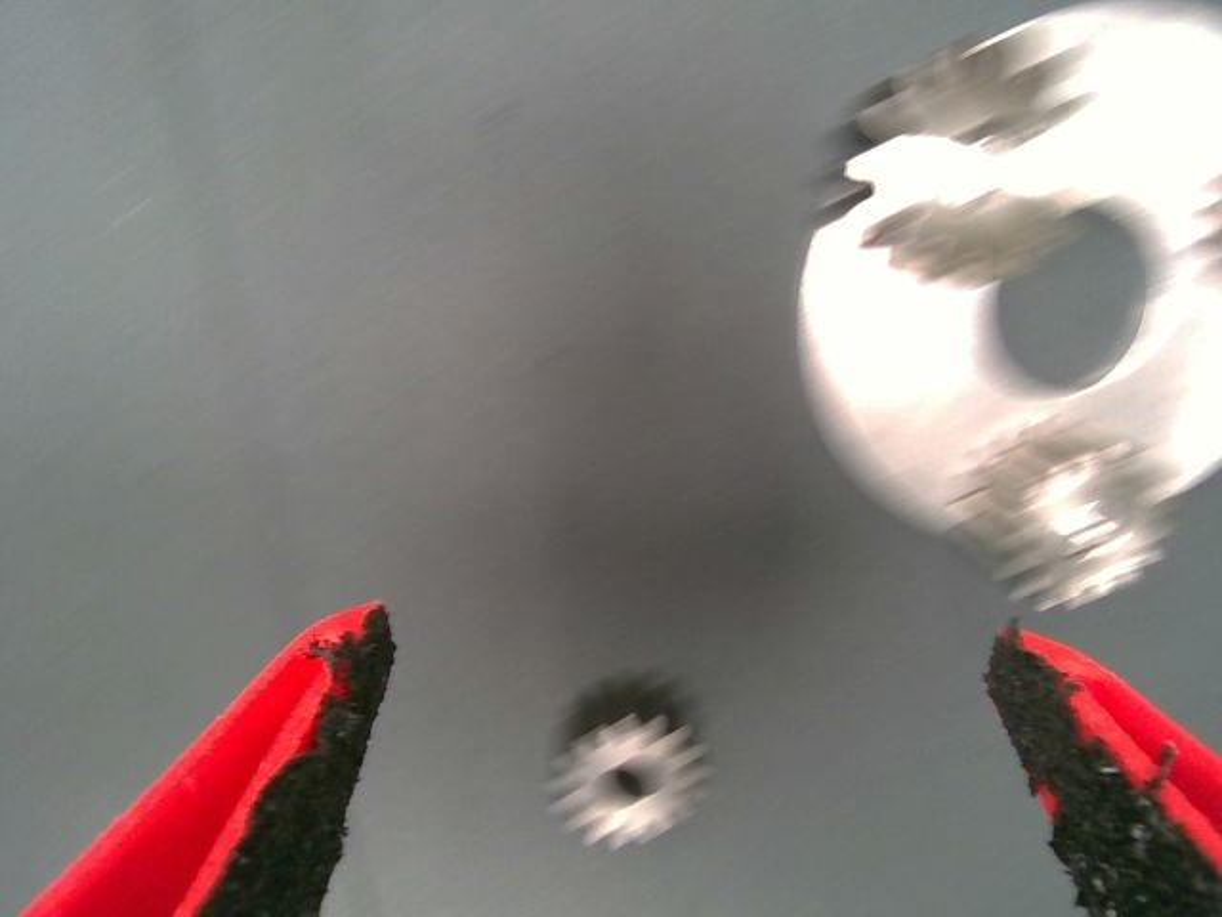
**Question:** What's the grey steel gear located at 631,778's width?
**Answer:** 2.1 in

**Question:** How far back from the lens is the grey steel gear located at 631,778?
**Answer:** 9.7 in

